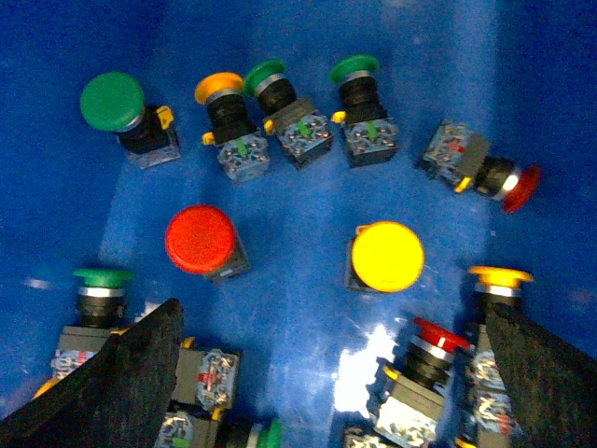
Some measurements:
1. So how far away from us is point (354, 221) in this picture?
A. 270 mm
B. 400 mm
A
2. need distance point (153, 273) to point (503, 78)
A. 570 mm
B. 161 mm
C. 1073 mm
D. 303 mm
D
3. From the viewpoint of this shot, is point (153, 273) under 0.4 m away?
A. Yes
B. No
A
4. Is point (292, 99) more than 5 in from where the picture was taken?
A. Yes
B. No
A
